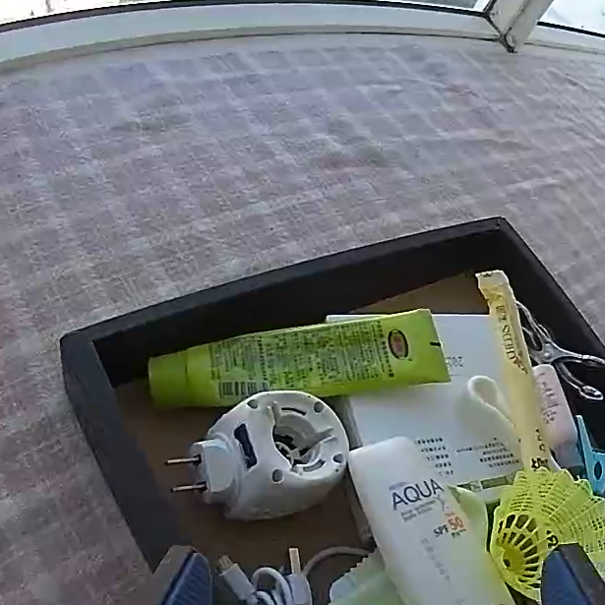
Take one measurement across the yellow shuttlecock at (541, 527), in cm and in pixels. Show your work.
Real span ~ 5.7 cm
Edges: (491, 557), (598, 496)
Span in pixels = sqrt((598 - 491)**2 + (557 - 496)**2) = 123 px
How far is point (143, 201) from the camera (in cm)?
36.6
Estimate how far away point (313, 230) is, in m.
0.415
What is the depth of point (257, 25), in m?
0.512
